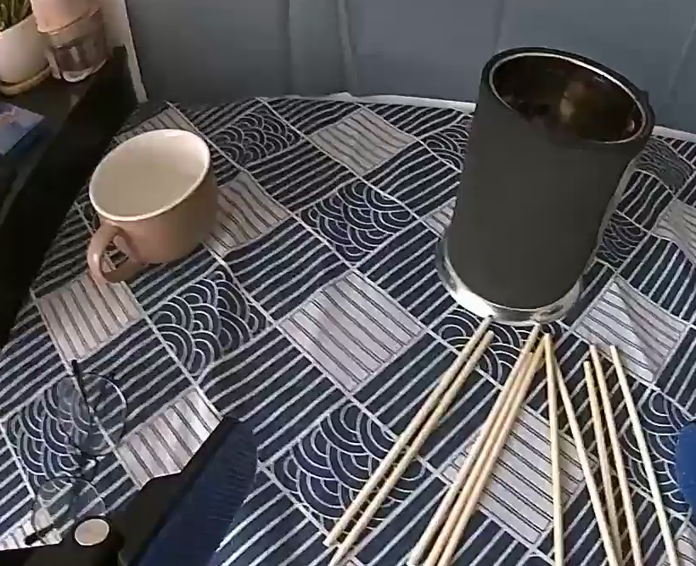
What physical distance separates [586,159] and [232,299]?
10.25 inches

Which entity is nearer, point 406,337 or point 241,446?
point 241,446

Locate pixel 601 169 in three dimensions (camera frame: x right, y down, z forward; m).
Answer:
(0.135, -0.063, 0.253)

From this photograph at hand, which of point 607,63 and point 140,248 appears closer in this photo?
point 140,248

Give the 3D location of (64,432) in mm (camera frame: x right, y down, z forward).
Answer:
(-205, 101, 318)

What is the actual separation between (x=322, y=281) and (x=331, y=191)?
99mm

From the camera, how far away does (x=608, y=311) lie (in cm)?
36.5

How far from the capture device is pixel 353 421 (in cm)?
32.5

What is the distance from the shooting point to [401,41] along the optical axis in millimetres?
472

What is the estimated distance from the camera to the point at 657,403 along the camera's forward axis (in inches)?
12.40

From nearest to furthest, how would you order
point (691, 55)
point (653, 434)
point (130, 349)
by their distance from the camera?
point (653, 434) → point (130, 349) → point (691, 55)

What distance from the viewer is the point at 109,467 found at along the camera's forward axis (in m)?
0.30

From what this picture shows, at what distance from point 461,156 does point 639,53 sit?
220 mm

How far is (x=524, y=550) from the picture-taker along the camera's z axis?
267 millimetres

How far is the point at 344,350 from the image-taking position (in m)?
0.36

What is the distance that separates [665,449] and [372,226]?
0.925 ft

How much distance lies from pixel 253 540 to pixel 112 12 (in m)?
0.51

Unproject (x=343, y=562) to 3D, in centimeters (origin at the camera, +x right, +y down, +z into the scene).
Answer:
(-1.0, 15.9, 27.0)

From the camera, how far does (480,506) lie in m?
0.29

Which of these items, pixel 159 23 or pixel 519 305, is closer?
pixel 519 305

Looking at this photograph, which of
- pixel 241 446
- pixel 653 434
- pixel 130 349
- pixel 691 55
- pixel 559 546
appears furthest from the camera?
pixel 691 55

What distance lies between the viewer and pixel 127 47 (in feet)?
1.64

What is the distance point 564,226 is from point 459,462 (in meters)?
0.16
